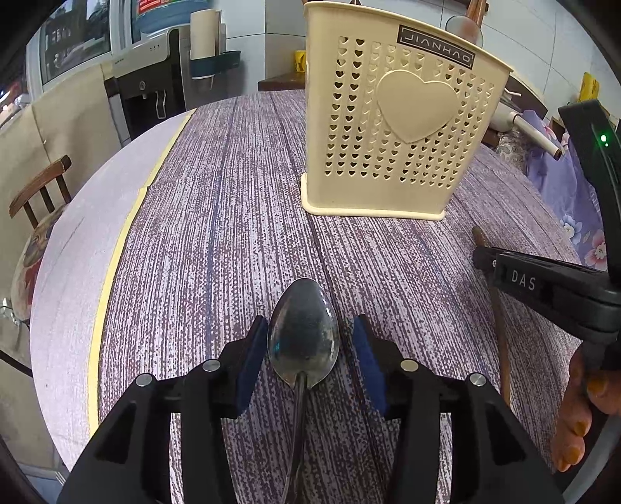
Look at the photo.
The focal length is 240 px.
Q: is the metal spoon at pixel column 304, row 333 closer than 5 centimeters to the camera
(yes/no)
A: no
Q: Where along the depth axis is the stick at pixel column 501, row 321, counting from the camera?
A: 13.1 centimeters
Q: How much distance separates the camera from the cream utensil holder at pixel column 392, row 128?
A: 12.6 centimeters
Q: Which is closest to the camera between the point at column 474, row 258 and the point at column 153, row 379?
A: the point at column 153, row 379
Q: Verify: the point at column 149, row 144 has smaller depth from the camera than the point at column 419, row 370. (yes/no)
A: no
